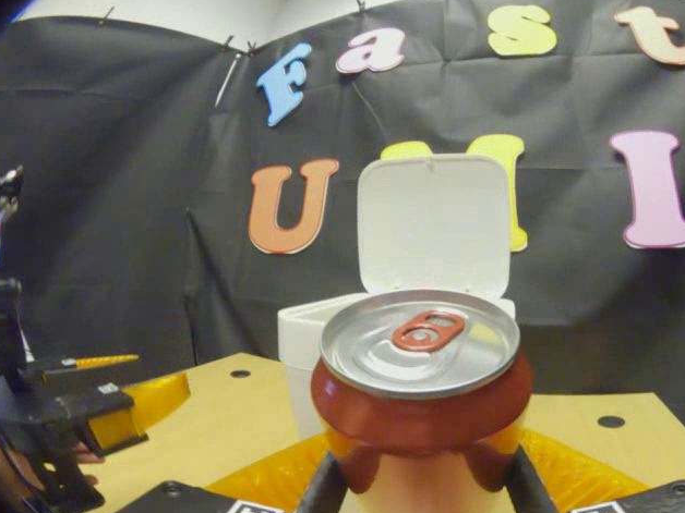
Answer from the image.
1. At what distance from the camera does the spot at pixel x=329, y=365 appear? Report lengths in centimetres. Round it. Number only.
8
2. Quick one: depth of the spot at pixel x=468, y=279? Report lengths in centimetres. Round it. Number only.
40
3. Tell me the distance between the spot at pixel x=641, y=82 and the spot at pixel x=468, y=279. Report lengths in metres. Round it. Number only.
0.75
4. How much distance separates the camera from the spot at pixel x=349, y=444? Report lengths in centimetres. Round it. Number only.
8
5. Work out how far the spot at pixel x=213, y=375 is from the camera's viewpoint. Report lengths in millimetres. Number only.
841
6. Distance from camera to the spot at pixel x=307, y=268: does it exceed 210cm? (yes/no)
no
